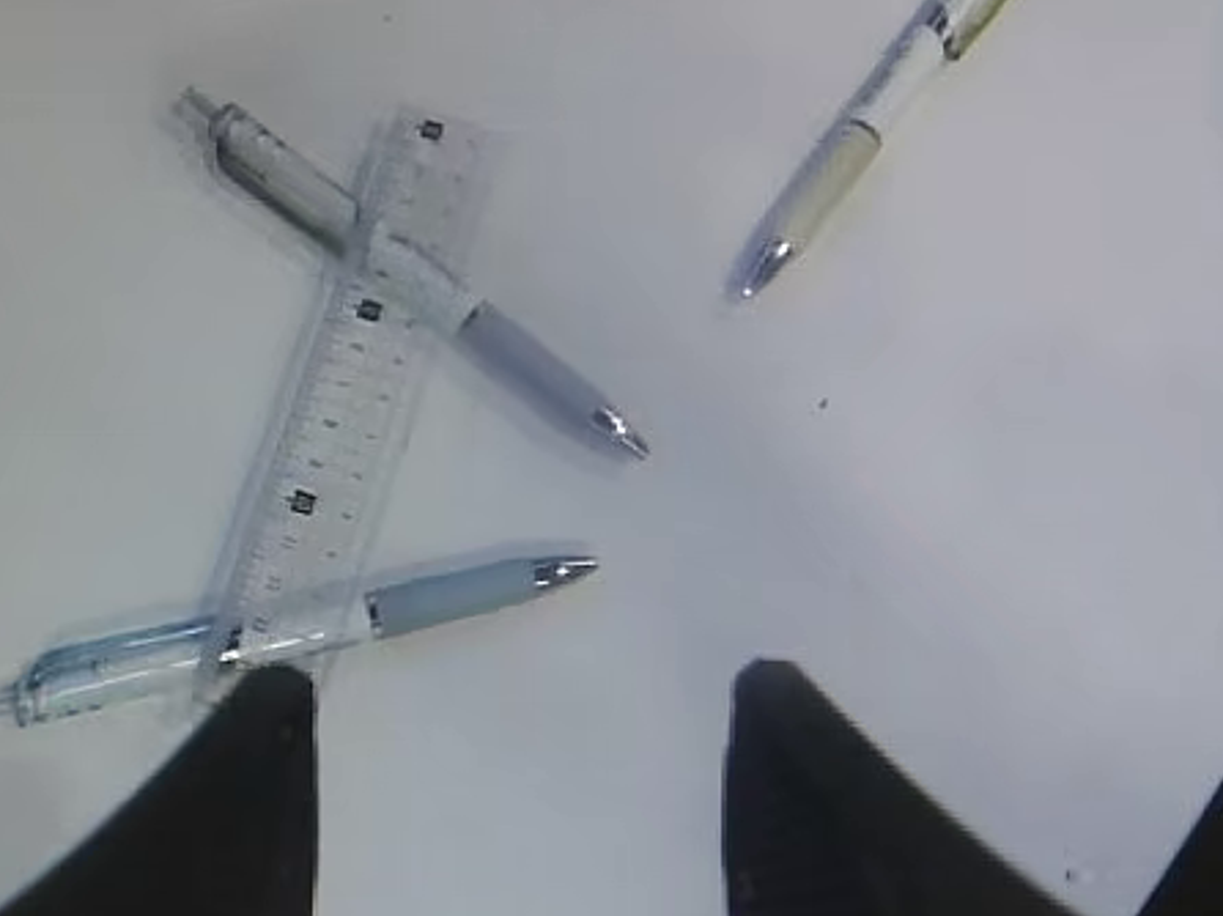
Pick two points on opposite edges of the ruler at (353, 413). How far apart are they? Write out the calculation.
True size ≈ 3.2 cm
Edge pixels: (288, 393), (408, 431)
Size in pixels = √((408 - 288)² + (431 - 393)²) = 126 px
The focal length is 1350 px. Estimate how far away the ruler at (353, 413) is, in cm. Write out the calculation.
Depth = focal length × true size / size in pixels = 1350 × 3.2 / 126 = 34.3 cm
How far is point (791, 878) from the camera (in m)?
0.099
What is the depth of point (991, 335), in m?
0.349
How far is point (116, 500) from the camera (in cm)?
33.0
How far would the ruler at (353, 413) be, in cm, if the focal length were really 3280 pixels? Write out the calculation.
Depth = focal length × true size / size in pixels = 3280 × 3.2 / 126 = 83.3 cm
